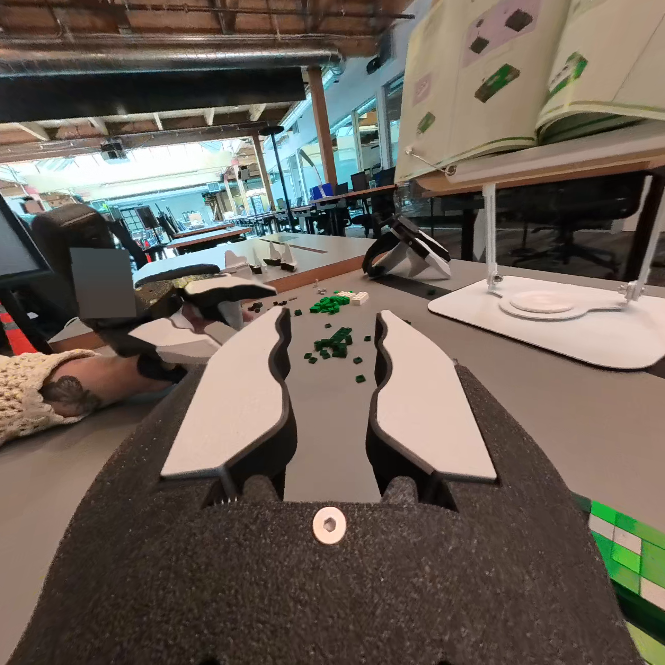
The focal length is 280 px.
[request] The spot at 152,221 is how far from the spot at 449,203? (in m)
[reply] 3.94
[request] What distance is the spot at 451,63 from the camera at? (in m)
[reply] 0.30
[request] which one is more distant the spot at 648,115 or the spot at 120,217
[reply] spot at 120,217
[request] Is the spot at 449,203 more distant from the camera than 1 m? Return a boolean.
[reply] true
